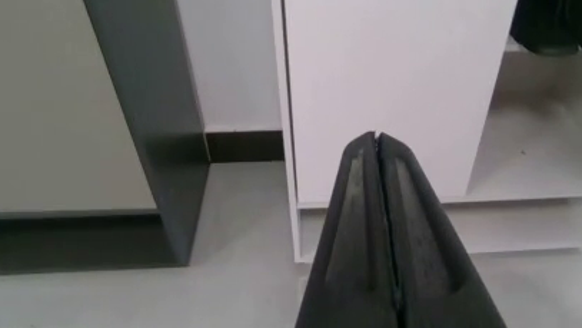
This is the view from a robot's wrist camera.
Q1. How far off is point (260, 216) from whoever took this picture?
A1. approximately 0.727 meters

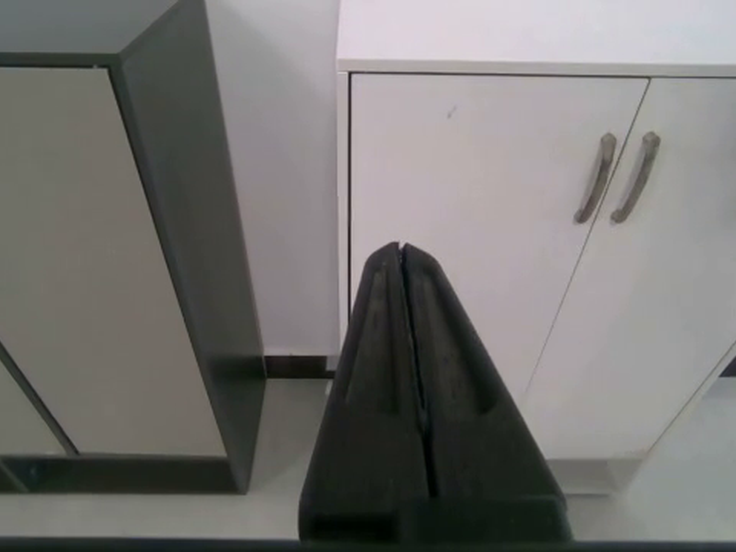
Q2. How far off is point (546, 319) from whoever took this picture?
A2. approximately 0.526 meters

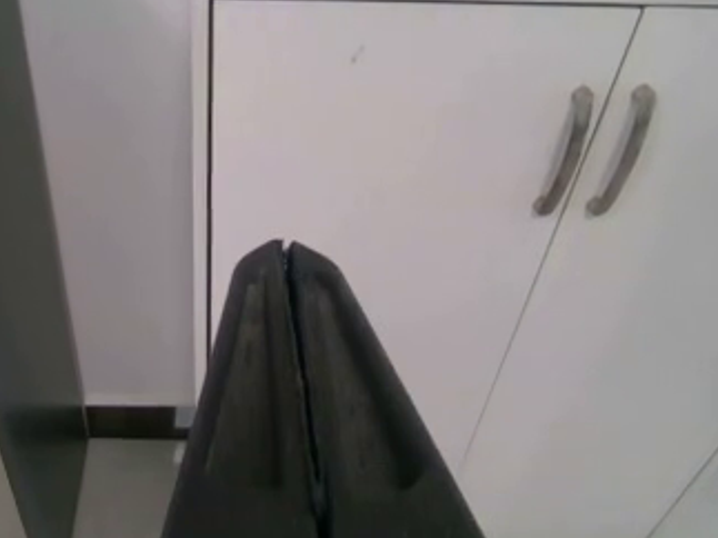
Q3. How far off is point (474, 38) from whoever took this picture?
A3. approximately 0.397 meters

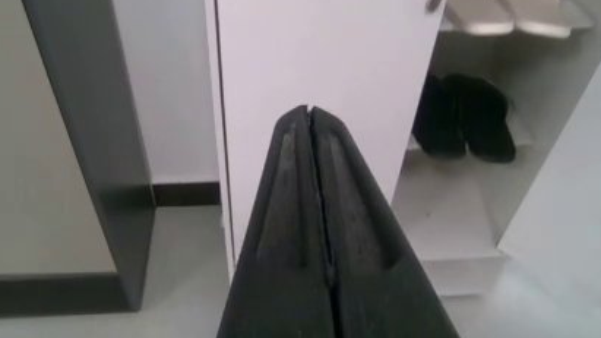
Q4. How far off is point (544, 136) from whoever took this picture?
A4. approximately 0.626 meters

